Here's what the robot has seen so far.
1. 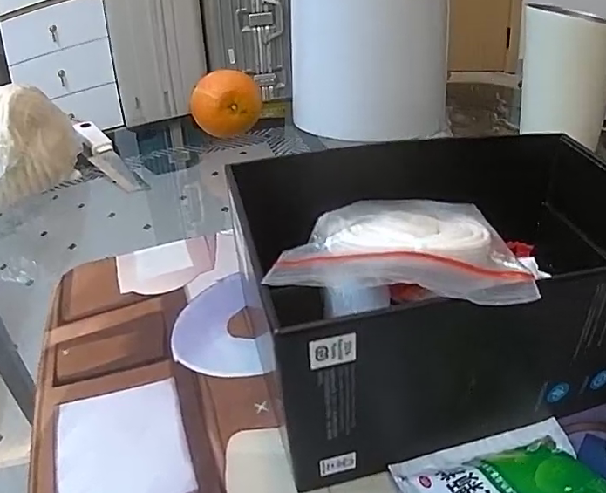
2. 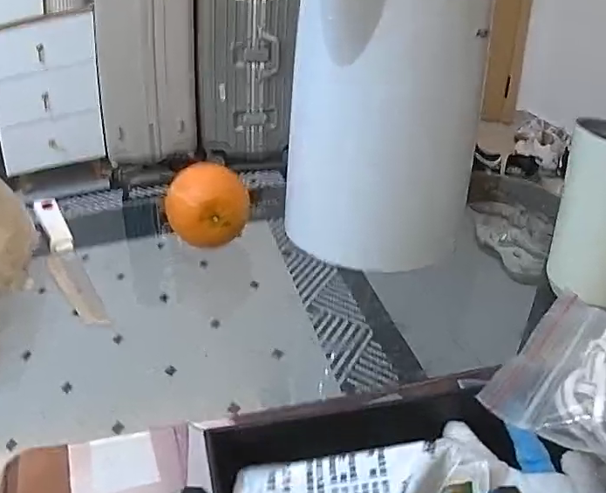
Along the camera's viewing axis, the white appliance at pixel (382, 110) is 34.2 cm out.
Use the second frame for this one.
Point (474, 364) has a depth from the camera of 30.1 cm.
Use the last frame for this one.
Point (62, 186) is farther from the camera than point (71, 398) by 137.9 cm.
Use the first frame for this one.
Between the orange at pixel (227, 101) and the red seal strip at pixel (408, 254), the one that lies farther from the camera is the orange.
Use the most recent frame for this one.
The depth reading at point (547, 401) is 12.7 cm.
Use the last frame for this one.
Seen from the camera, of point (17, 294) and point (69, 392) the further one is point (17, 294).
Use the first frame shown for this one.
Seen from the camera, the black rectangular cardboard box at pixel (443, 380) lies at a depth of 15.9 cm.
